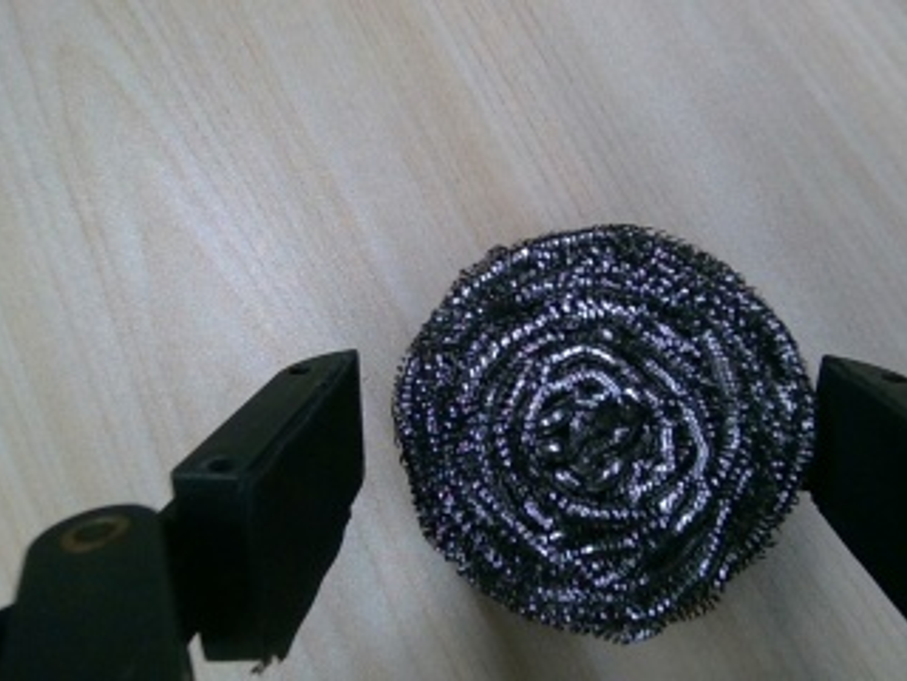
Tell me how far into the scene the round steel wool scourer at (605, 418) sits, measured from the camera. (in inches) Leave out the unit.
3.3
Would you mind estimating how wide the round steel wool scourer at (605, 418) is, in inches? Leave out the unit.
2.3
